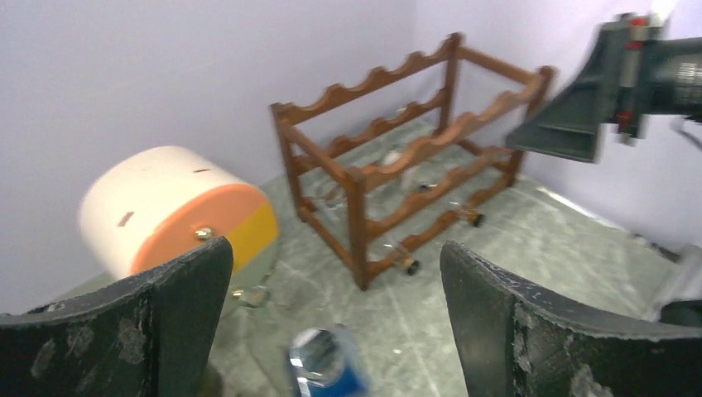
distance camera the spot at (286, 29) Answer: About 67.9 cm.
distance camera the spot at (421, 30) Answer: About 87.7 cm.
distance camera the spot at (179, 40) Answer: About 57.3 cm.
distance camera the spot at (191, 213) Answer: About 44.9 cm.
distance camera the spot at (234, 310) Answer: About 61.7 cm.
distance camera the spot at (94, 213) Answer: About 48.1 cm.
